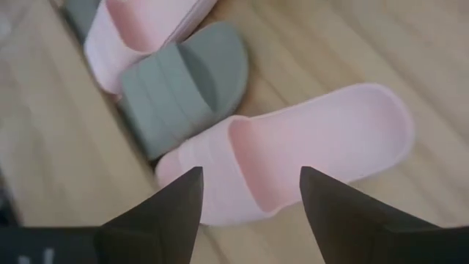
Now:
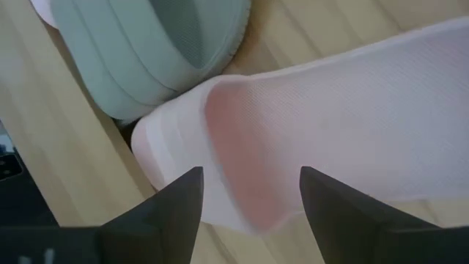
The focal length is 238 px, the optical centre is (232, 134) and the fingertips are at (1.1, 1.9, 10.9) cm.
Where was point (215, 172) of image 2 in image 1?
[242, 179]
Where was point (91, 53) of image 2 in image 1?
[146, 106]
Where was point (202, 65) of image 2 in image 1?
[217, 112]
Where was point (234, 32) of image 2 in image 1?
[242, 90]
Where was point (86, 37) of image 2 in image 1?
[144, 96]
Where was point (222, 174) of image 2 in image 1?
[246, 180]
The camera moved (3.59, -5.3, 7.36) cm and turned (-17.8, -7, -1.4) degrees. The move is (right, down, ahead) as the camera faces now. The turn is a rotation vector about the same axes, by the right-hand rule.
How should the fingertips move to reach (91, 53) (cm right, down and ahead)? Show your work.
Match in image 1: (146, 106)
Lens distortion: small
Corrected for the turn = (146, 106) rotated by (17.8, 7, 1.4) degrees = (173, 26)
Shift in x = 173 − 91 = 82 px
Pixels from centre = 173 − 232 = -59 px
Depth = (focal length × move right − pixels from centre × move ahead) / shift = (238 × 3.59 − (-59) × 7.36) / 82 = (854.42 − (-434.24)) / 82 = 1288.66 / 82 = 15.7 cm
Right of the camera ≈ -9.5 cm
Down from the camera ≈ -5.4 cm
From the fingertips = (right, down, depth) − fingertips = (-9.5, -5.4, 15.7) − (1.1, 1.9, 10.9) = (-10.6, -7.3, 4.8) cm
Would closing now pinch that exact spot? no
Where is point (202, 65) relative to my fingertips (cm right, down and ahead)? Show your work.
Match in image 1: (217, 112)
Lens distortion: small
Corrected for the turn = (217, 112) rotated by (17.8, 7, 1.4) degrees = (248, 32)
Shift in x = 248 − 202 = 46 px
Pixels from centre = 248 − 232 = 16 px
Depth = (focal length × move right − pixels from centre × move ahead) / shift = (238 × 3.59 − 16 × 7.36) / 46 = (854.42 − 117.76) / 46 = 736.66 / 46 = 16.0 cm
Right of the camera = (x − centre x) × depth / focal length = (202 − 232) × 16.0 / 238 = -2.0 cm
Down from the camera = (y − centre y) × depth / focal length = (65 − 134) × 16.0 / 238 = -4.6 cm
From the fingertips = (right, down, depth) − fingertips = (-2.0, -4.6, 16.0) − (1.1, 1.9, 10.9) = (-3.1, -6.5, 5.1) cm
Would closing now pinch that exact spot? no
